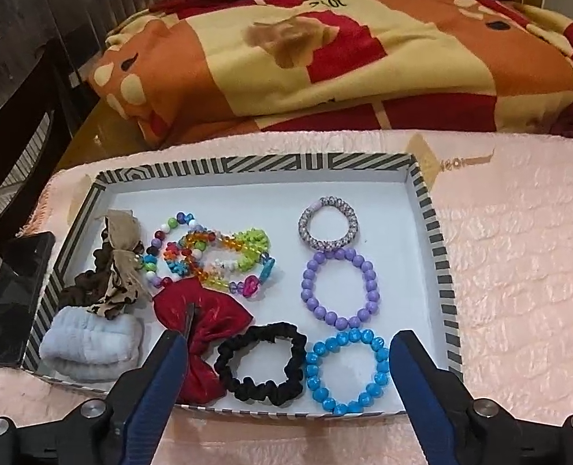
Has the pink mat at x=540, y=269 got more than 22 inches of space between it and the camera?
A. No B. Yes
A
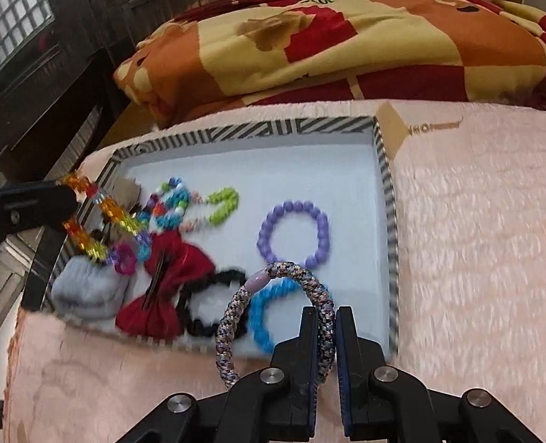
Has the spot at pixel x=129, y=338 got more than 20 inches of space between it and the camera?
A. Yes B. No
B
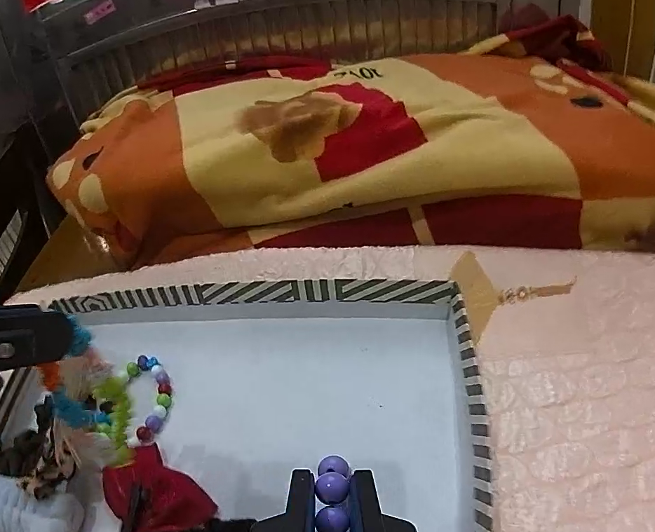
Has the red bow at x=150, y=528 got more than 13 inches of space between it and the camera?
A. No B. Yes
A
